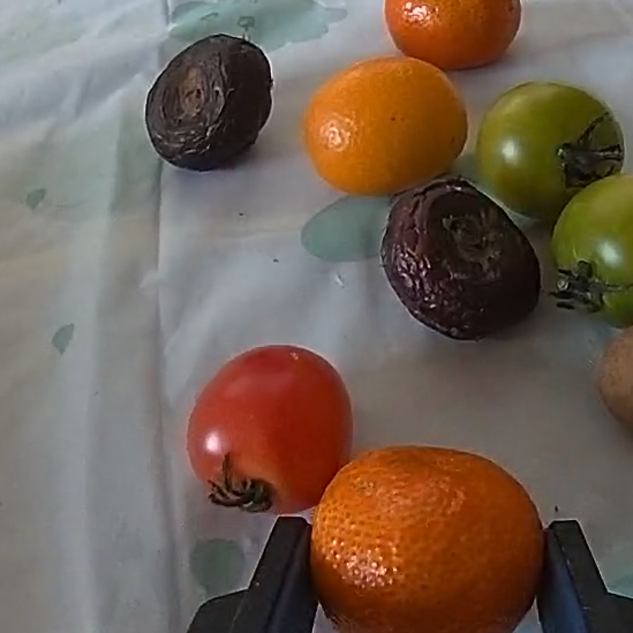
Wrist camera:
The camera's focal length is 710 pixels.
> Suppose a fan blew on the mandarin at (427, 556) from the side that faces away from the centre of the picture. Which way would it get pushed, right or left? Return JSON.
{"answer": "left"}
> Of the two ends of the x-interval covering the mandarin at (427, 556) and the red tomato at (268, 427), which, right or left, is set by the red tomato at (268, 427)? Return JSON.
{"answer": "left"}
